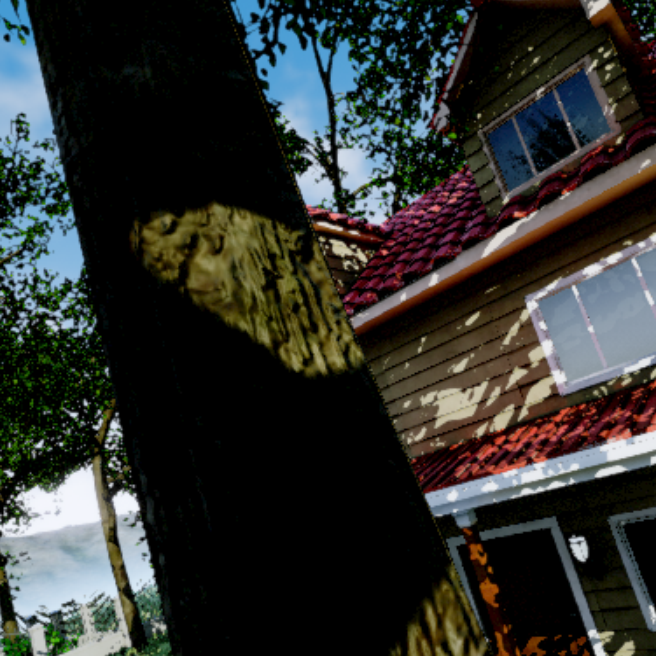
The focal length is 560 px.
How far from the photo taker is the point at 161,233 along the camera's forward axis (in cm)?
124

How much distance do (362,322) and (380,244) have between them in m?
3.08

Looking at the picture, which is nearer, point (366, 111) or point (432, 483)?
point (432, 483)

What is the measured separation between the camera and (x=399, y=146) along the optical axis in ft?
105

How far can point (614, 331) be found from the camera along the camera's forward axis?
6.77 metres

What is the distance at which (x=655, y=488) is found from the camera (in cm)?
631

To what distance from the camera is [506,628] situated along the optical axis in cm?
558

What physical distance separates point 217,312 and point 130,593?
24151 millimetres

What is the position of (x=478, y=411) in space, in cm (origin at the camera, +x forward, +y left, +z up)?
(784, -217, -122)

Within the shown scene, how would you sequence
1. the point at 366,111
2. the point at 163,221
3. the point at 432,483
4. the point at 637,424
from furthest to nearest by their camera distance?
the point at 366,111 > the point at 432,483 > the point at 637,424 > the point at 163,221

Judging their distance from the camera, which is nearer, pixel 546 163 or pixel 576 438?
pixel 576 438

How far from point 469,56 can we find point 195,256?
8.03m

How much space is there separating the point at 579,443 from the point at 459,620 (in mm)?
4684

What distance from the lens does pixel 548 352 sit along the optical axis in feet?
23.7

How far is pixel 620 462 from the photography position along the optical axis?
4830 mm

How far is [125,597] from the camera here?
21409mm

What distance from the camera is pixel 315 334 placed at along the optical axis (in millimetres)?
1246

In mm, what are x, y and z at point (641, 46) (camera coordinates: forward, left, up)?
(7887, -4289, 3800)

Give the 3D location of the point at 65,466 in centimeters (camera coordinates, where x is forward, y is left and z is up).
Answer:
(2507, 1169, -627)

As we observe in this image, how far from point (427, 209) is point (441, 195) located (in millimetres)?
483

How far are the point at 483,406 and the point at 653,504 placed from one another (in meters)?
2.42

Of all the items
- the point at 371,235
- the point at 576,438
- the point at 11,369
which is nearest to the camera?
the point at 576,438

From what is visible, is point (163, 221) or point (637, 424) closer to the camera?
point (163, 221)
